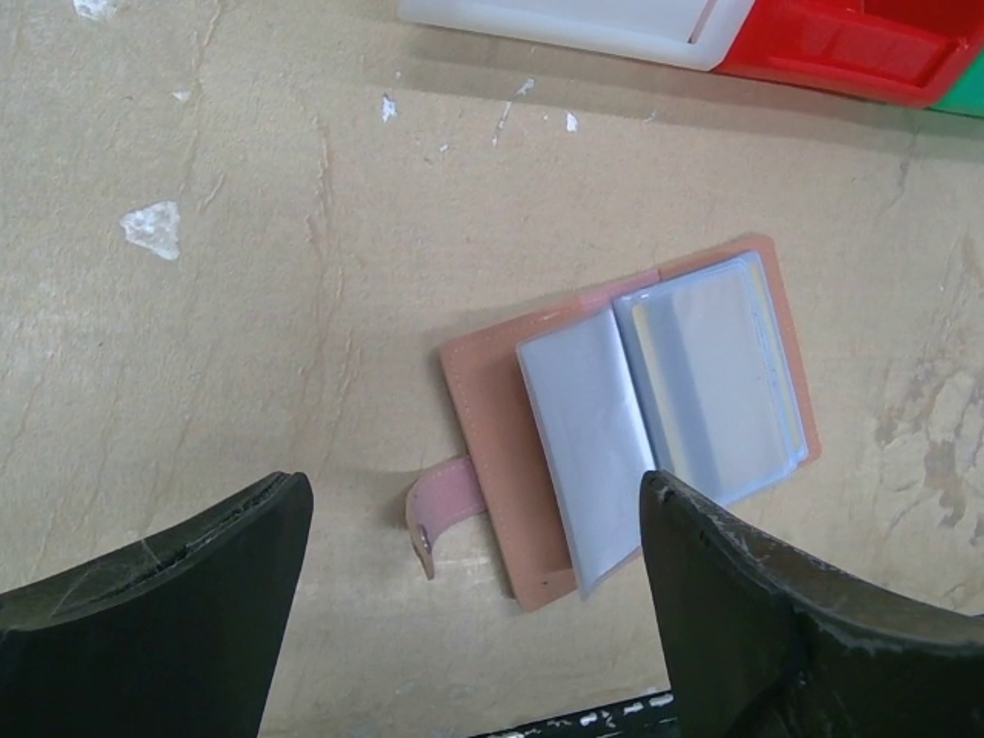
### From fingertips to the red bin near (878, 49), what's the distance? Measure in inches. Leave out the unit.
9.6

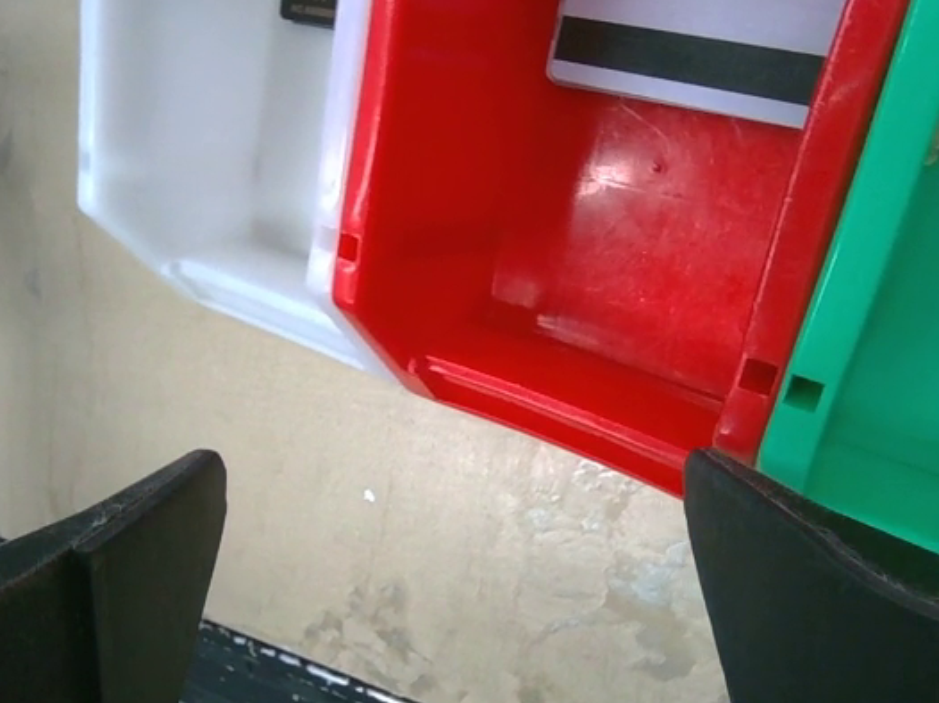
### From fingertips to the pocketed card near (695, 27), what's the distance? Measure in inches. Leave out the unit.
5.9

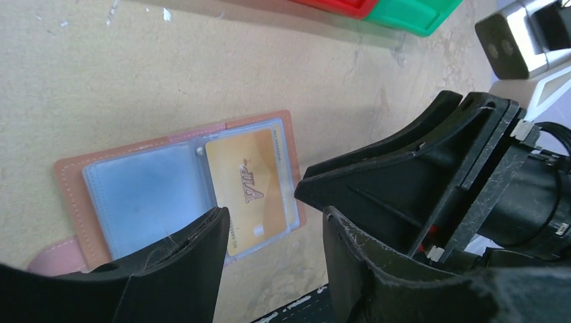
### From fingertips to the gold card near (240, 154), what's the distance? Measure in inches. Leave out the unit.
2.9

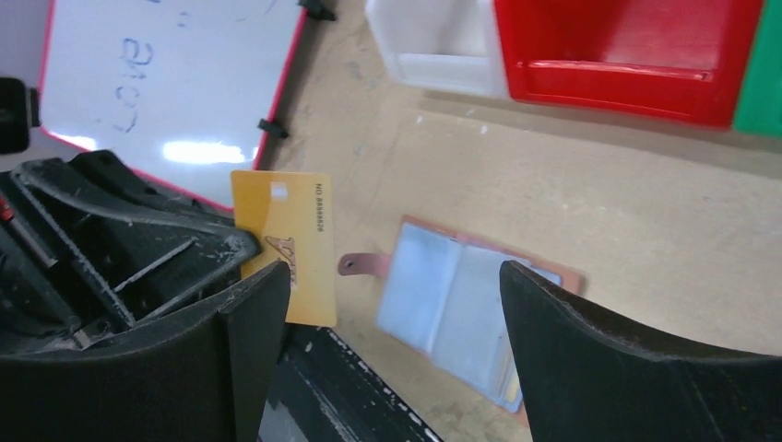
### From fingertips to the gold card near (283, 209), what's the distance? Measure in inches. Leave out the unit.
3.2

